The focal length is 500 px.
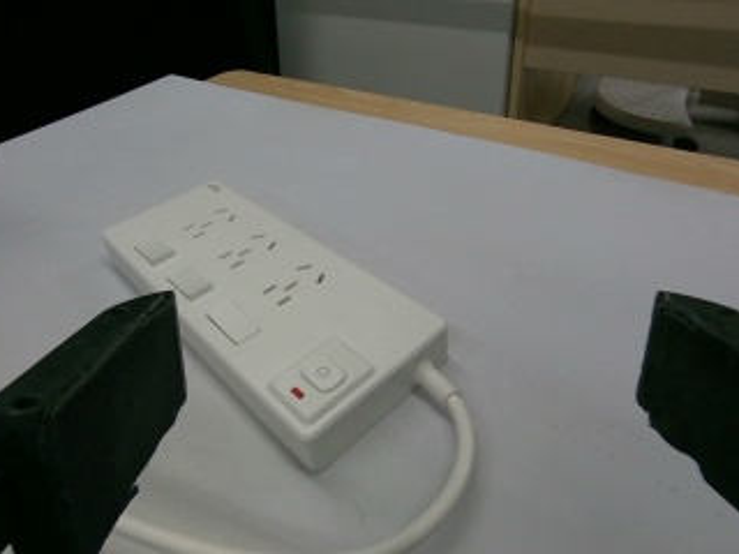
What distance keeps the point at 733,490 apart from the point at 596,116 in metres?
1.976

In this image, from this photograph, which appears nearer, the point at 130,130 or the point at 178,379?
the point at 178,379

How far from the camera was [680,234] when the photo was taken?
1.003 ft

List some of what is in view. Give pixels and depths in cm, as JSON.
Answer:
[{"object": "strip", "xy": [273, 315], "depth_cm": 24.1}]

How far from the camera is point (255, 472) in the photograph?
0.205m

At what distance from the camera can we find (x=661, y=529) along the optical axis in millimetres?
176

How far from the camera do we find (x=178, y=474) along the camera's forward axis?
0.677 ft

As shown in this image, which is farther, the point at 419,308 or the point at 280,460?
the point at 419,308

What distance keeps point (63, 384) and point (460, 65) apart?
1.568m

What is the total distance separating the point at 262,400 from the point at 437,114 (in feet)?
1.297

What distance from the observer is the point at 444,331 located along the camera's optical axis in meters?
0.228

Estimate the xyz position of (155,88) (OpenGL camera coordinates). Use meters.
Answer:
(-0.255, 0.225, -0.592)

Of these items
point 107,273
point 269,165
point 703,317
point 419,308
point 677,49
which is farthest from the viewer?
point 677,49

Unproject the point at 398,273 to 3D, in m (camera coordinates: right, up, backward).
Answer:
(0.017, 0.002, -0.296)

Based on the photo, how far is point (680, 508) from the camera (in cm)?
18.1

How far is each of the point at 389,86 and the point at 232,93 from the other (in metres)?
1.159

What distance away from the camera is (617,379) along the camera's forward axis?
8.95 inches

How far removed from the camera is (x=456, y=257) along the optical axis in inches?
11.94
